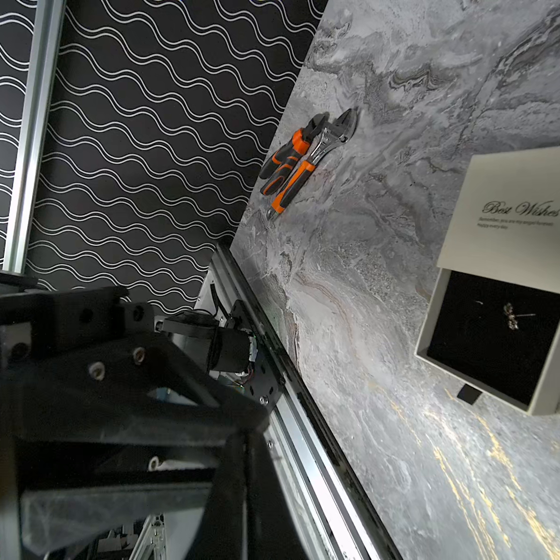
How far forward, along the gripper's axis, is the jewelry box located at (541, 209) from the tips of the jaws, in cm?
Approximately 12.0 centimetres.

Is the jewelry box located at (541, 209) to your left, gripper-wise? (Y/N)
N

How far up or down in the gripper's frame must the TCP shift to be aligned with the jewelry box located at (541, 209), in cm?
Up: 3.7 centimetres.

